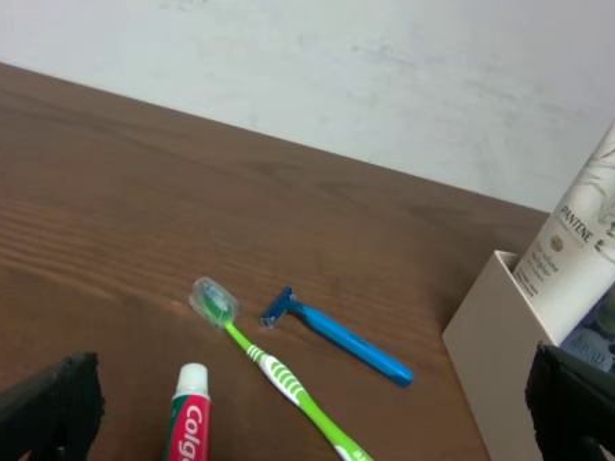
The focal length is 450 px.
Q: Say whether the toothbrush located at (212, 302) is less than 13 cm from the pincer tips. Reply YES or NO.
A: NO
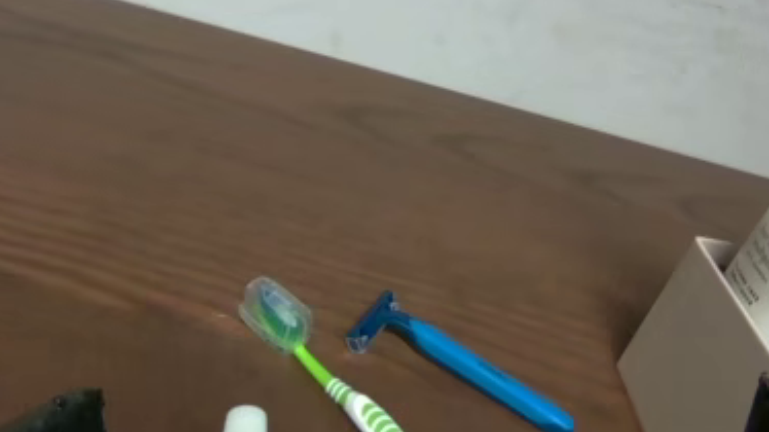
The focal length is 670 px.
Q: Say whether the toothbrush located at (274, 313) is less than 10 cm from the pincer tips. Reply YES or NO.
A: NO
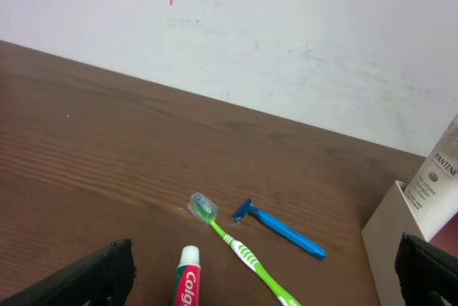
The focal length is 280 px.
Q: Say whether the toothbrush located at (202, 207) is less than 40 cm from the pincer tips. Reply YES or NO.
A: YES
